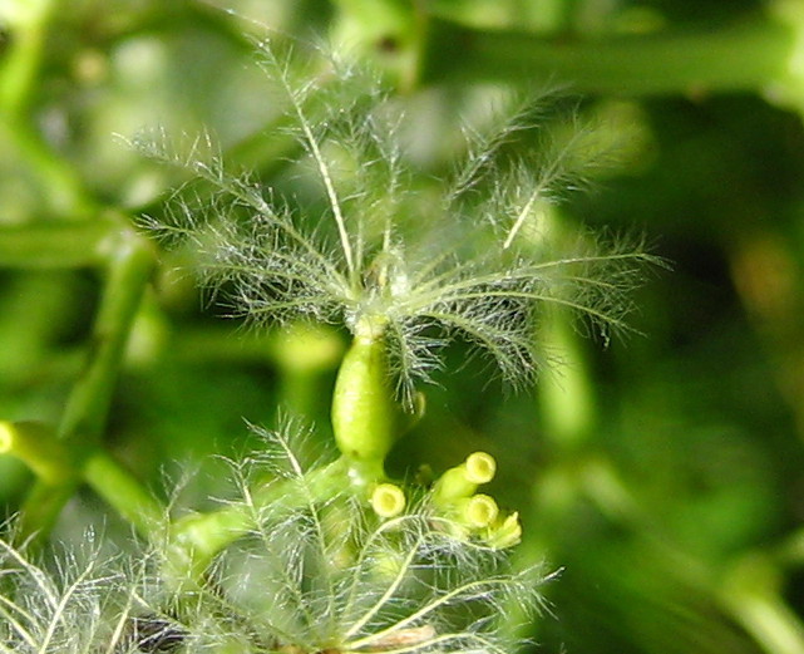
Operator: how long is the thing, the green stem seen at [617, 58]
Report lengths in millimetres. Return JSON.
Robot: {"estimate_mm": 11}
